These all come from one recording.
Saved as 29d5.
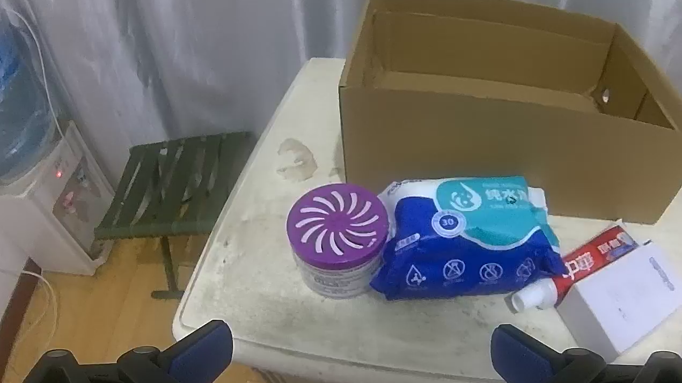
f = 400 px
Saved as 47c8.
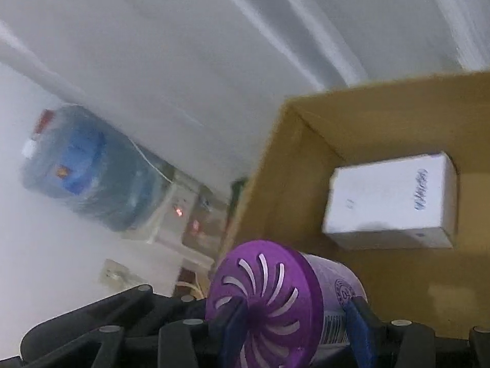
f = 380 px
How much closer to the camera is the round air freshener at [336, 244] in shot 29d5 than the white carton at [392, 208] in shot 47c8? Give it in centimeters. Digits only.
4.0

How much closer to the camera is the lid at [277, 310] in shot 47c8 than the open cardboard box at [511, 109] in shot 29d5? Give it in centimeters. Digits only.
11.3

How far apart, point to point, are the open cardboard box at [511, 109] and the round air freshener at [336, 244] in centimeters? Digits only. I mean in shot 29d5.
14.6

